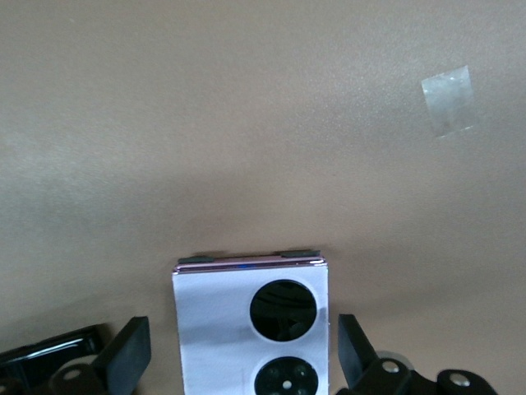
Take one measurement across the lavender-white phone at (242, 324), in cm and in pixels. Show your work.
Real size ≈ 7.3 cm
Opposite edges: (177, 325), (329, 323)
Size in pixels = √((329 - 177)² + (325 - 323)²) = 152 px
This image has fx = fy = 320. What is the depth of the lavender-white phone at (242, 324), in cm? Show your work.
Depth = focal length · real size / size in pixels = 320 · 7.3 / 152 = 15.4 cm
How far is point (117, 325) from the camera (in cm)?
16.6
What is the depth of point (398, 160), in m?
0.159
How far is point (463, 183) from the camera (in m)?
0.162
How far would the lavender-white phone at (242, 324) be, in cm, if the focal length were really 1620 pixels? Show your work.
Depth = focal length · real size / size in pixels = 1620 · 7.3 / 152 = 77.8 cm
